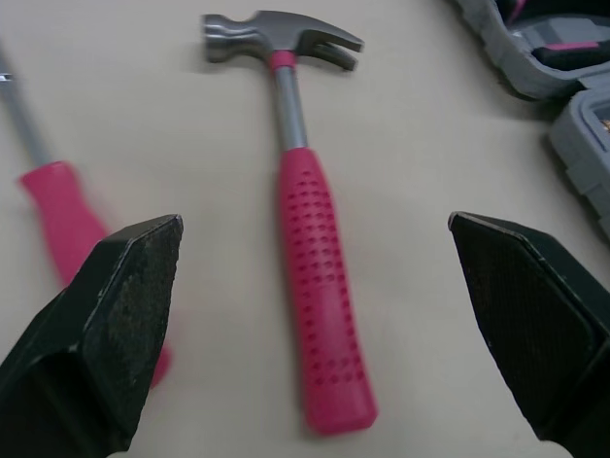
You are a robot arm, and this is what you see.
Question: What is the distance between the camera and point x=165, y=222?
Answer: 8.7 centimetres.

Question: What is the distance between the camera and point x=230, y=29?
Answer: 18.4 centimetres.

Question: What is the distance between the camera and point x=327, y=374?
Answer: 12.3 centimetres.

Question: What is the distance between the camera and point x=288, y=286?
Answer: 14.3 centimetres.

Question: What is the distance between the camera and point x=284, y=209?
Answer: 15.0 centimetres.

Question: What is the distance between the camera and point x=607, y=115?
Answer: 16.8 centimetres.

